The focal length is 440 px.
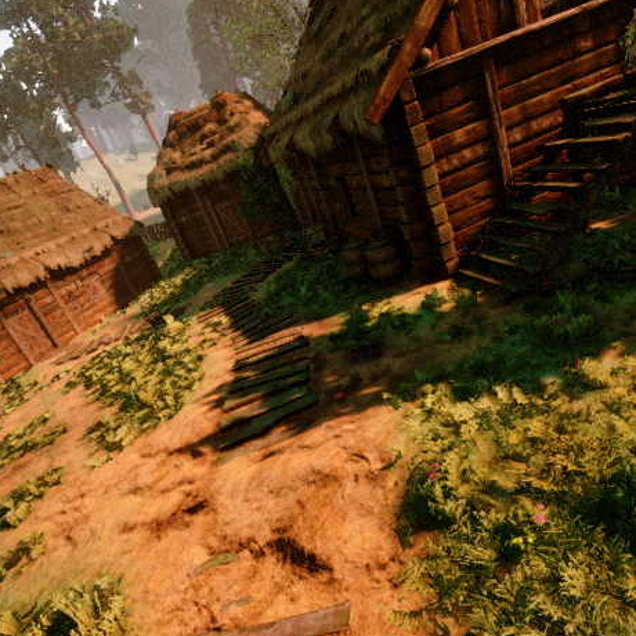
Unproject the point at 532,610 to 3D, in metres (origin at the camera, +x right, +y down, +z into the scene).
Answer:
(1.43, 1.94, 2.87)

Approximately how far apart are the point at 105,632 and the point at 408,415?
3.55 m

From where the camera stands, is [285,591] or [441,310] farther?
[441,310]

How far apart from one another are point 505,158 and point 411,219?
7.24 ft

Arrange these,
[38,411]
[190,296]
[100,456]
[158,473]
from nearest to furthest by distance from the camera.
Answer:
[158,473] → [100,456] → [38,411] → [190,296]

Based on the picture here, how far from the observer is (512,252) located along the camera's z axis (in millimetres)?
8901

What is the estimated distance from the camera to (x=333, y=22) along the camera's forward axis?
13.3 m

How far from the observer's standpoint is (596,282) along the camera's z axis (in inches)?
254

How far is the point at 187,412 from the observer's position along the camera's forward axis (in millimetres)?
7582

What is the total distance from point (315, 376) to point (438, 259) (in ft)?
12.1

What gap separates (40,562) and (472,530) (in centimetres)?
518

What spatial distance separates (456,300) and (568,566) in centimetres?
508

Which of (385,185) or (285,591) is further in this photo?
(385,185)

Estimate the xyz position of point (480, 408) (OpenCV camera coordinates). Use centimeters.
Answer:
(172, 97, 467)

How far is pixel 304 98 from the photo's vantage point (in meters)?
13.6

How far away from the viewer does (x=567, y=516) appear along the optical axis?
3271 mm

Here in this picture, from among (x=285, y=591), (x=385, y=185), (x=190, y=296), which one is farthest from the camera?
(x=190, y=296)

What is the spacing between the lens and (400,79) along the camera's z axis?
7.71 metres

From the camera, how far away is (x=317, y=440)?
5135mm

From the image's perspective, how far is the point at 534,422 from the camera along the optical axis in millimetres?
4209

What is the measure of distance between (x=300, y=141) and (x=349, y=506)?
11015 mm

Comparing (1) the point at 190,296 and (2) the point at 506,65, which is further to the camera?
(1) the point at 190,296

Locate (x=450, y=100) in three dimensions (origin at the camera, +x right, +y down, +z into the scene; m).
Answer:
(2.41, -3.96, 8.28)
